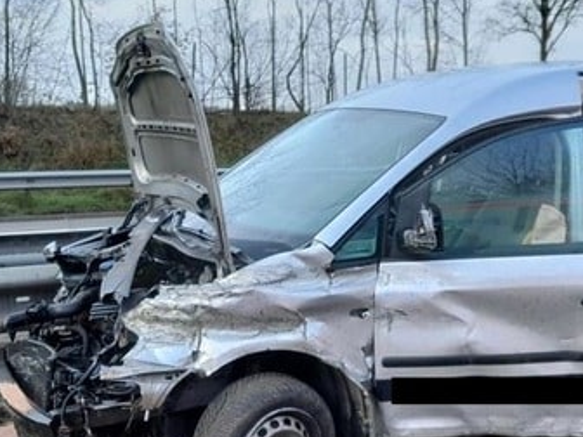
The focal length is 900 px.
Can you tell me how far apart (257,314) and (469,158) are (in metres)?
1.17

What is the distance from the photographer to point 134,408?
11.4 feet

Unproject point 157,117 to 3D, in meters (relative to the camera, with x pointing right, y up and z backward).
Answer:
(-0.60, 0.45, -4.21)

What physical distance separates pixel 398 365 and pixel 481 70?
1.63m

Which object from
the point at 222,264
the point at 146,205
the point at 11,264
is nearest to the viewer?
the point at 222,264

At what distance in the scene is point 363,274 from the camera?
366cm

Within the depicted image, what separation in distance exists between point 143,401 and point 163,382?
0.10m

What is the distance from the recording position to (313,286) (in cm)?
358

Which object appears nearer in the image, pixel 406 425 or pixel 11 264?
pixel 406 425

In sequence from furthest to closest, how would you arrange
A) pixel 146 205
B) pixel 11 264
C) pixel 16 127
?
pixel 16 127, pixel 11 264, pixel 146 205

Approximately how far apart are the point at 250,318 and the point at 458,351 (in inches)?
36.1

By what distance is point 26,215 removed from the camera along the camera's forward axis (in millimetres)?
15300

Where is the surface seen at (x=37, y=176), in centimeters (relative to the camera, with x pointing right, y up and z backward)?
(-440, 72, -1642)

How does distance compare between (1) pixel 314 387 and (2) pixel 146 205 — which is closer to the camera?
(1) pixel 314 387

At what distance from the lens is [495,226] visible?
12.7 feet

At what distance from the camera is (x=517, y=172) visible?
155 inches

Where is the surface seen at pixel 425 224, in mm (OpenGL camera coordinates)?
(552, -24, -3654)

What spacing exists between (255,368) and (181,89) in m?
1.18

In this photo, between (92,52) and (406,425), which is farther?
(92,52)

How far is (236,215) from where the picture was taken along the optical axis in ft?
14.1

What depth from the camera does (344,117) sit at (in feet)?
15.3

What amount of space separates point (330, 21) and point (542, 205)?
23415 mm

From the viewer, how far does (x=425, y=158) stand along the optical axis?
12.5 ft
